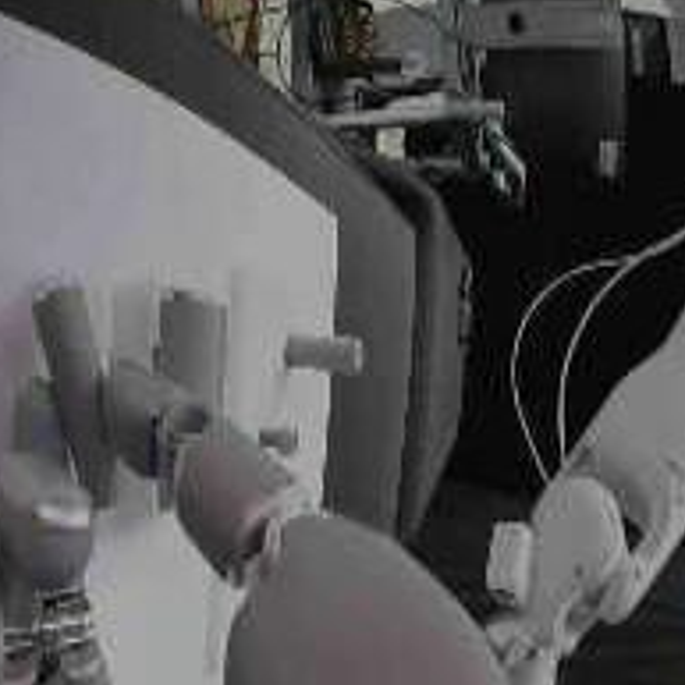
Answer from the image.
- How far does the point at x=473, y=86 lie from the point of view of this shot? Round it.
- 121 cm.
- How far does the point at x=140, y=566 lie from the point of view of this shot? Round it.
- 17 cm.
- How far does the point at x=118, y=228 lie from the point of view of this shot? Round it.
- 16 cm.
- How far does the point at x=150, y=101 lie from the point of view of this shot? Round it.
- 17 cm.
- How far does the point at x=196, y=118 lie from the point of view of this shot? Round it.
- 20 cm.
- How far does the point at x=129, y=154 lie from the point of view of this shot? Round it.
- 16 cm.
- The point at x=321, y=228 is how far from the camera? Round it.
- 35 cm.
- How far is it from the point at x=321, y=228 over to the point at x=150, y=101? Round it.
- 18 cm.
